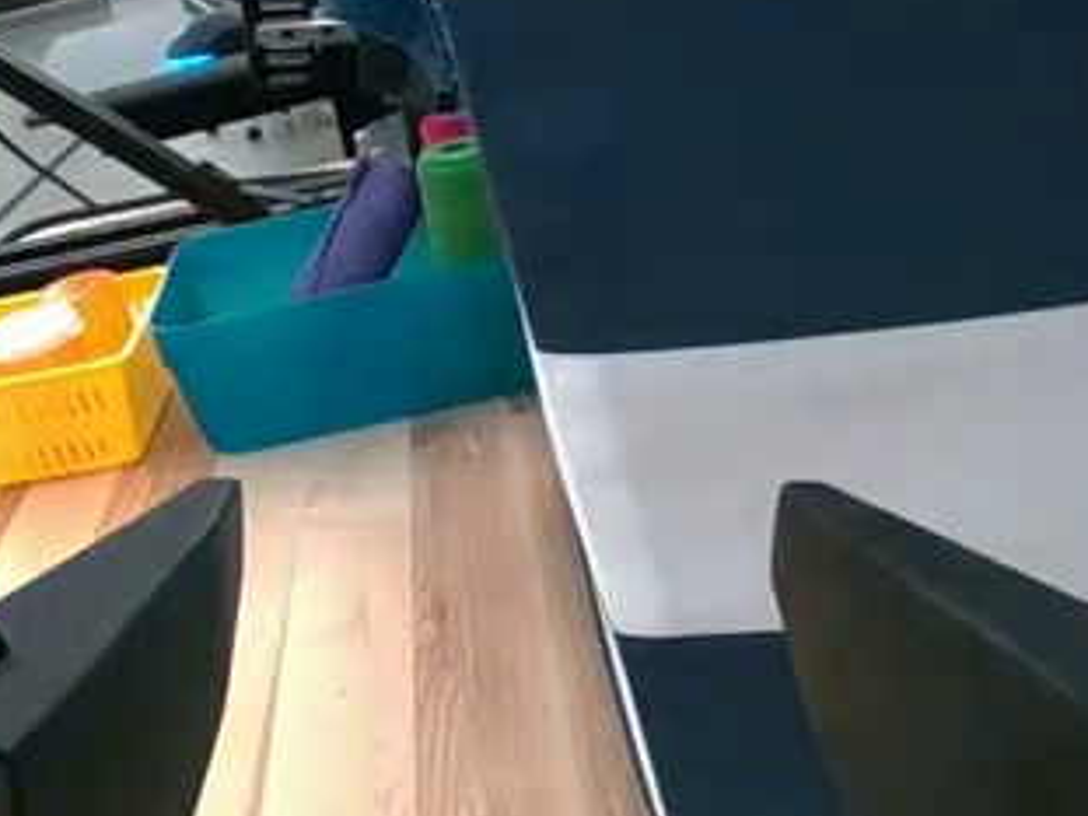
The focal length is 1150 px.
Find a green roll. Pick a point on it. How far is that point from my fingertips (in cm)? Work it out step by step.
Where the fingertips would meet: pixel (513, 526), depth ≈ 10.9 cm
Green roll: pixel (453, 183), depth ≈ 47.5 cm
Forward = object depth − fingertip depth = 47.5 − 10.9 = 36.6 cm
Right of the fingertips ≈ 1.1 cm
Down from the fingertips ≈ -8.0 cm
Distance = √(forward² + right² + down²) = √(36.6² + 1.1² + (-8.0)²) = 37.5 cm
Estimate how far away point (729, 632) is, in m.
0.213
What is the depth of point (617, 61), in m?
0.157
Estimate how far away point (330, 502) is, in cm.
45.9
